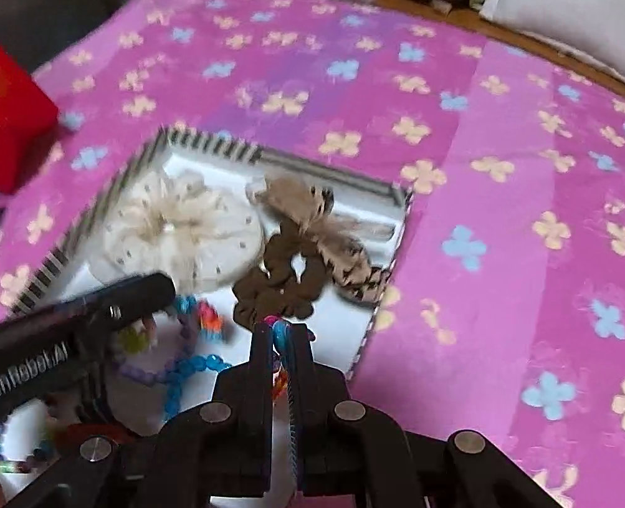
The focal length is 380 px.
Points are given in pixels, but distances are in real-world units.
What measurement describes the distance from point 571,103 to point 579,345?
13.96 inches

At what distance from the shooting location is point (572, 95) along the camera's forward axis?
16.50 inches

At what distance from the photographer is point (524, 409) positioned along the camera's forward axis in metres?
0.214

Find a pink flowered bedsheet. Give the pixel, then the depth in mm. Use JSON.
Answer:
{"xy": [485, 182], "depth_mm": 321}

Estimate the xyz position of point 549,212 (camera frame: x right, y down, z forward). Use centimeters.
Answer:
(21.9, -3.5, 30.3)

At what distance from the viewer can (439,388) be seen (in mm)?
226

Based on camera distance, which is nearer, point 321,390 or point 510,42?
point 321,390

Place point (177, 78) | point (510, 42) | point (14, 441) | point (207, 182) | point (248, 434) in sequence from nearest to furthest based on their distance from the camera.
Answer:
point (248, 434), point (14, 441), point (207, 182), point (177, 78), point (510, 42)

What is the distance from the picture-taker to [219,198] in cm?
27.4

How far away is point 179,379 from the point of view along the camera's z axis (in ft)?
0.731

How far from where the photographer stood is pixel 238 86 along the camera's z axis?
40.7 centimetres

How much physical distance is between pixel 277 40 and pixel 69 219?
36.6 centimetres

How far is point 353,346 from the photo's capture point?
24.1cm

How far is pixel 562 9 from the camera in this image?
0.533 meters

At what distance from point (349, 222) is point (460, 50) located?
412 mm

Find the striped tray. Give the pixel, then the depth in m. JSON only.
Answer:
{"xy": [205, 141], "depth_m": 0.307}

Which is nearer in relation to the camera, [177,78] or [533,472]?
[533,472]

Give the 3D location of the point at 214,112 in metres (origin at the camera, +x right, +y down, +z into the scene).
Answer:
(-0.102, -0.151, 0.379)

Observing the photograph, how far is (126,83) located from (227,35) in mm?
169
